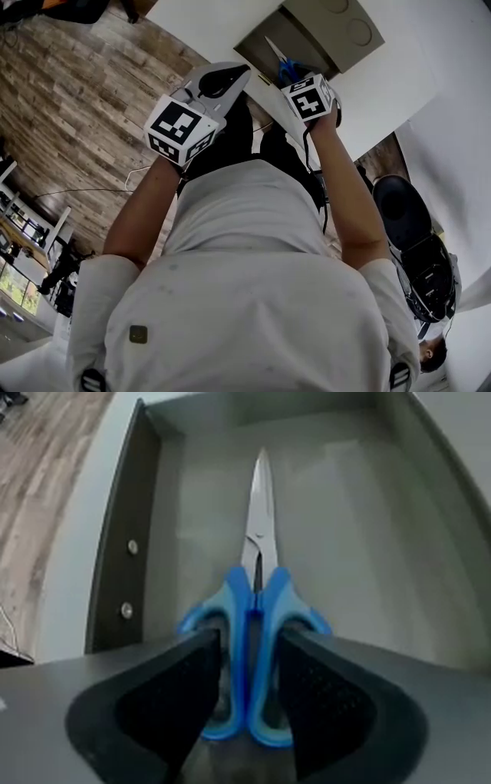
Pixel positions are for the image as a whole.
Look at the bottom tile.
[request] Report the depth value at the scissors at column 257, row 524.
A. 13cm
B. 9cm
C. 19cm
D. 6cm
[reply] A
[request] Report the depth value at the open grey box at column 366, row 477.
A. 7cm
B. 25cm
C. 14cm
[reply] C
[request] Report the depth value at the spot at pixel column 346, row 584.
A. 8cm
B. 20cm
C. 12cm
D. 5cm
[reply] C
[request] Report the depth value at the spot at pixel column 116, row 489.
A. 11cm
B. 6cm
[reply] A
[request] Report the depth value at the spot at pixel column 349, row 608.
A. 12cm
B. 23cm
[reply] A
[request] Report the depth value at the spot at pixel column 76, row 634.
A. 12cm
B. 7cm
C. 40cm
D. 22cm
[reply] A
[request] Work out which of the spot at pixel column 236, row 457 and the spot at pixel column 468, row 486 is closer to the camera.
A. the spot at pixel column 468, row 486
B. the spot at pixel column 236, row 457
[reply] A
